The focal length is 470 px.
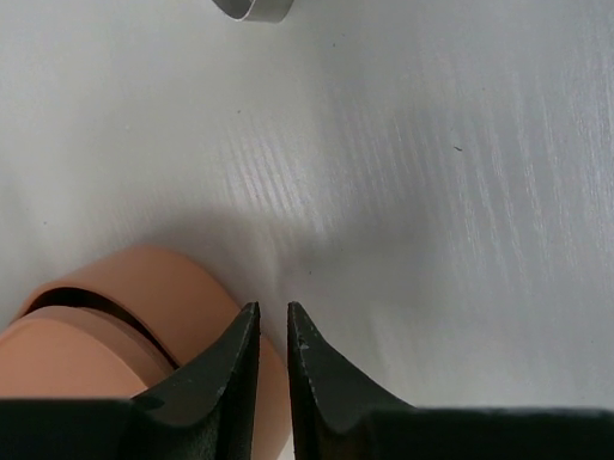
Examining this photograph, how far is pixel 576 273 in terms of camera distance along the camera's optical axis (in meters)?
0.127

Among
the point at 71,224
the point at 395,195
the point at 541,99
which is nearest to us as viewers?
the point at 541,99

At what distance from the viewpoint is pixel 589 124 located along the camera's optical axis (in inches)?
4.56

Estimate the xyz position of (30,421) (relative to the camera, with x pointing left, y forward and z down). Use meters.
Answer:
(0.020, 0.031, 0.014)

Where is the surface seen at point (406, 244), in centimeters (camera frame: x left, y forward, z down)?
(-3.0, 14.2, 0.4)

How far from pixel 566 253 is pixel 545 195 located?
1.7cm

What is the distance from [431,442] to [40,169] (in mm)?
202

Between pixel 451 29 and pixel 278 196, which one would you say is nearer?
pixel 451 29

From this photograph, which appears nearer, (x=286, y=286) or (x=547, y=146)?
(x=547, y=146)

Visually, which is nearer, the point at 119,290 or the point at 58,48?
the point at 119,290

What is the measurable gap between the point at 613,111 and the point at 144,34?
0.136 metres

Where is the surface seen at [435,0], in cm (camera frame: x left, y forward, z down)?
(-3.2, 12.0, -5.7)

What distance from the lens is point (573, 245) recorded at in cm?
12.5

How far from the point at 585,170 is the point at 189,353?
0.396 feet

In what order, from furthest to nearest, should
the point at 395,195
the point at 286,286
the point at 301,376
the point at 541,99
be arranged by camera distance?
the point at 286,286
the point at 395,195
the point at 541,99
the point at 301,376

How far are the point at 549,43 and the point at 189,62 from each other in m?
0.102

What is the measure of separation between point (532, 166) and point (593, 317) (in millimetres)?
45

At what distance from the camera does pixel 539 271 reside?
0.130 meters

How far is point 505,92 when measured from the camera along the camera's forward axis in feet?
0.394

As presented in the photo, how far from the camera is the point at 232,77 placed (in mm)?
145

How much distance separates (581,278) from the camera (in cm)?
12.7

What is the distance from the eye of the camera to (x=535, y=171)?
123 mm

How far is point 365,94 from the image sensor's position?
0.436 ft
